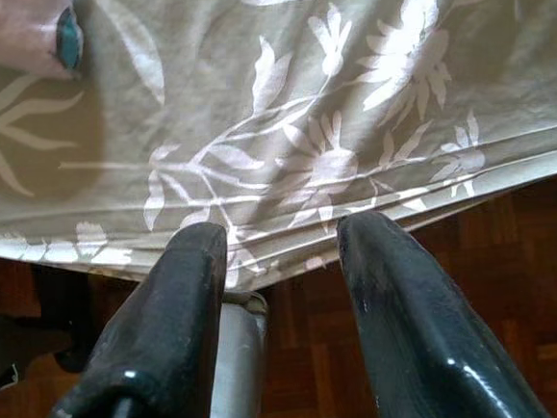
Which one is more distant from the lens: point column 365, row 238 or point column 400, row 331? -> point column 365, row 238
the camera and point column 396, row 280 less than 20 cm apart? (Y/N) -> Y
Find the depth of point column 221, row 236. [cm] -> 9.2
